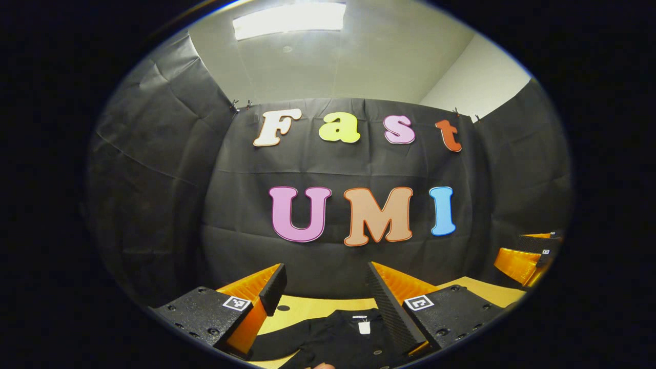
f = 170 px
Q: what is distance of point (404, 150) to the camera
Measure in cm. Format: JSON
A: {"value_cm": 75.4}
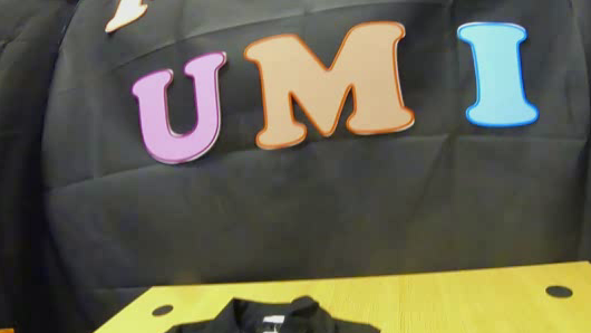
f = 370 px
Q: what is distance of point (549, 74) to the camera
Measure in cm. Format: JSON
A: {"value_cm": 69.5}
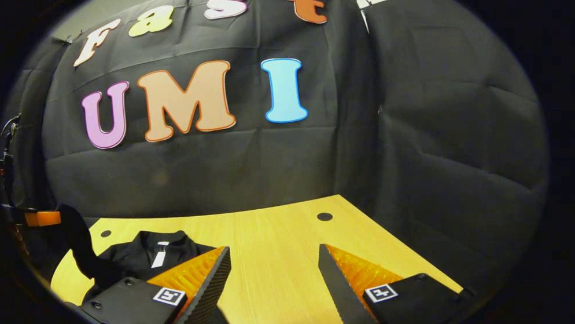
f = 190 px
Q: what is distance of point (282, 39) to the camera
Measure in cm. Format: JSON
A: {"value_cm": 64.5}
